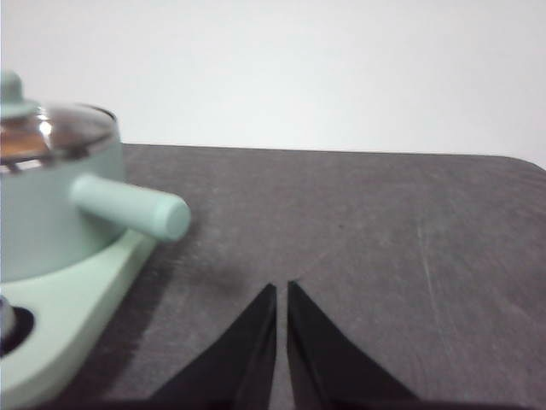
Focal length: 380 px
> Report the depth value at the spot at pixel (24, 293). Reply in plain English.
The depth is 26 cm.
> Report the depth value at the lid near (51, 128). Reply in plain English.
The depth is 32 cm.
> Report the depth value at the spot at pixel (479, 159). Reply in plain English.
The depth is 72 cm.
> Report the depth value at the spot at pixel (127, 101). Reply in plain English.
The depth is 70 cm.
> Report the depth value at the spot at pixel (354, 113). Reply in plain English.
The depth is 69 cm.
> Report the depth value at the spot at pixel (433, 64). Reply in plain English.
The depth is 65 cm.
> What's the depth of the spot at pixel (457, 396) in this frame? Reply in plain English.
Maybe 27 cm.
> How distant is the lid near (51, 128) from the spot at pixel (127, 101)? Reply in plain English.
Estimated: 41 cm.
